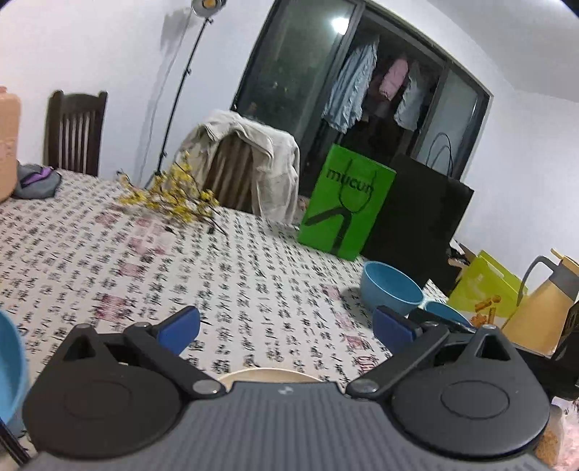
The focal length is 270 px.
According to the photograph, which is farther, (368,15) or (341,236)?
(368,15)

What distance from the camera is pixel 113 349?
0.252 feet

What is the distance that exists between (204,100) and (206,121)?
647mm

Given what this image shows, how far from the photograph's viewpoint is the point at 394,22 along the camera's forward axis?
1688 mm

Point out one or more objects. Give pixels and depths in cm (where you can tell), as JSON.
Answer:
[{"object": "blue bowl", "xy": [391, 288]}, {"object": "thermos jug", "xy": [542, 308]}, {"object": "cream plate", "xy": [269, 375], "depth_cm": 28.0}]

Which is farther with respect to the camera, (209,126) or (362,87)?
(362,87)

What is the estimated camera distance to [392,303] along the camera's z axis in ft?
1.55

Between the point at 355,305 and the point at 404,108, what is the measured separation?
2.97 m

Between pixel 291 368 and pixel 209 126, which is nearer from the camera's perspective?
pixel 291 368

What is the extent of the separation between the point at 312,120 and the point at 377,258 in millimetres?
1612

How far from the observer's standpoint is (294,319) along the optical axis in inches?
17.13

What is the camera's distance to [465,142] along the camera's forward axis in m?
2.31

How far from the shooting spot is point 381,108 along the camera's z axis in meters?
2.91

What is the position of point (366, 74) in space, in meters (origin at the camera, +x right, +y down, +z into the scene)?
(0.825, -1.716, 2.331)

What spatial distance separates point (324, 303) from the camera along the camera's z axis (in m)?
0.51

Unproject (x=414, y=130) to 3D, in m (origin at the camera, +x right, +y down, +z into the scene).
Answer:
(1.592, -1.368, 2.903)

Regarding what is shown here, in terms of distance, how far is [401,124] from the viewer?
9.167ft

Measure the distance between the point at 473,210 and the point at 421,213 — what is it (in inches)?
97.57
